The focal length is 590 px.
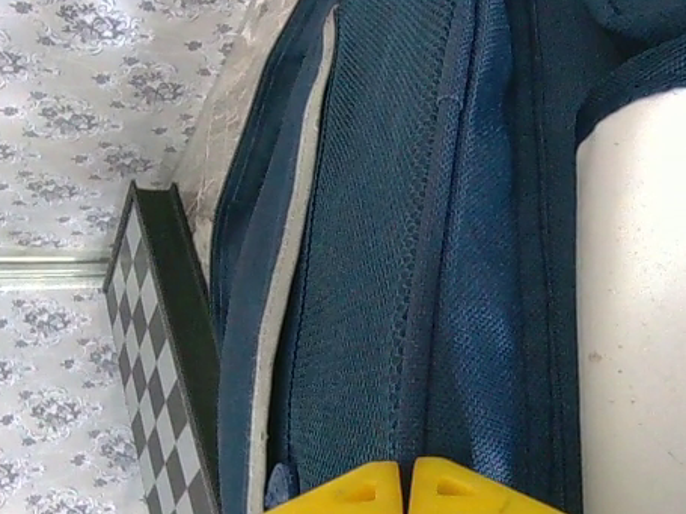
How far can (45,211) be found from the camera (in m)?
0.658

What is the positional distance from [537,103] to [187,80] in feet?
1.595

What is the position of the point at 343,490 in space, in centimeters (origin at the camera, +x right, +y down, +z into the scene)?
(0.0, 3.2, 8.1)

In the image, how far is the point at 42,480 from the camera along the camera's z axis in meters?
0.629

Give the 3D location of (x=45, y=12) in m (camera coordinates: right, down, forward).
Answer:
(-0.214, -0.177, 0.449)

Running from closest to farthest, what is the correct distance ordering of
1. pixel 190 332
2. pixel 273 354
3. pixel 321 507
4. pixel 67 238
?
pixel 321 507
pixel 273 354
pixel 190 332
pixel 67 238

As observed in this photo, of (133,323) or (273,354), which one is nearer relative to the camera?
(273,354)

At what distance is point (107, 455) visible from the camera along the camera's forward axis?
0.667m

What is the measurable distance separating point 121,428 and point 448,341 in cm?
67.9

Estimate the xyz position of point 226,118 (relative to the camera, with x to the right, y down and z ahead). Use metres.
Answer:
(-0.092, -0.111, 0.484)

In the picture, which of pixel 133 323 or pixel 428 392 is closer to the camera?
pixel 428 392

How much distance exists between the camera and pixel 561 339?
0.318 feet

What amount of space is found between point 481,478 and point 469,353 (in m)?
0.019

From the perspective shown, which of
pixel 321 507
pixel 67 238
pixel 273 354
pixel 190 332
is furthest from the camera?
pixel 67 238

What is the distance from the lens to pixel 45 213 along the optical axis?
0.661 metres

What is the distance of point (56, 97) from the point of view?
1.715ft

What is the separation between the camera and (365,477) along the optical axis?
8.4 cm

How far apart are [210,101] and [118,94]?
83 millimetres

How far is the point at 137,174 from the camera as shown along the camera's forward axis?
2.123ft

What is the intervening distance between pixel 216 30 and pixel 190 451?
0.341m

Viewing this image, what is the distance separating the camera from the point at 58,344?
70.3cm

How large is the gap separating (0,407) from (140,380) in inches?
7.03

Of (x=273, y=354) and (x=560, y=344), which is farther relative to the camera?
(x=273, y=354)
